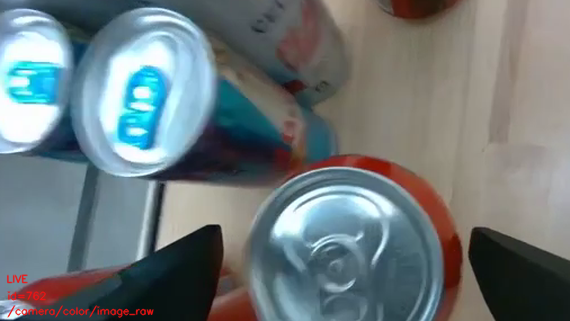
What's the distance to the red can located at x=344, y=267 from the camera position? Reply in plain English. 9 cm from the camera.
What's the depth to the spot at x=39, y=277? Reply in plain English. 156 cm.
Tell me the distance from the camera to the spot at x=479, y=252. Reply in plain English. 10 cm from the camera.
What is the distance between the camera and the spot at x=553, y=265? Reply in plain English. Estimated at 7 cm.
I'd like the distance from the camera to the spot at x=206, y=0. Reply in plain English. Looks like 12 cm.
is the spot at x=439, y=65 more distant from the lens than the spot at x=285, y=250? yes
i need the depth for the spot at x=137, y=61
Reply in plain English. Roughly 12 cm.
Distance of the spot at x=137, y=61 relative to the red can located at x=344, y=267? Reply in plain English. Somewhere around 9 cm.
